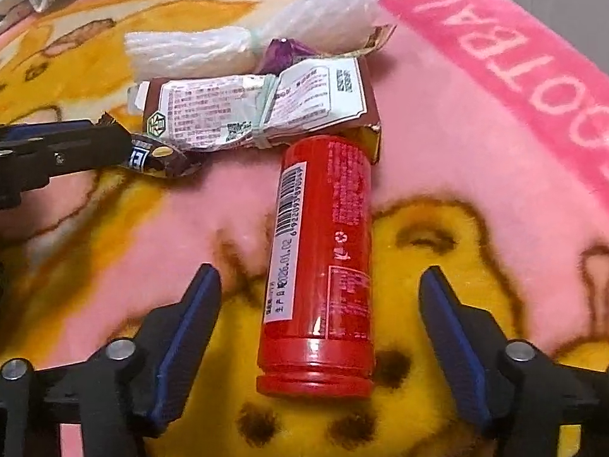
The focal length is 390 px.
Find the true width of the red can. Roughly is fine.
About 31 millimeters
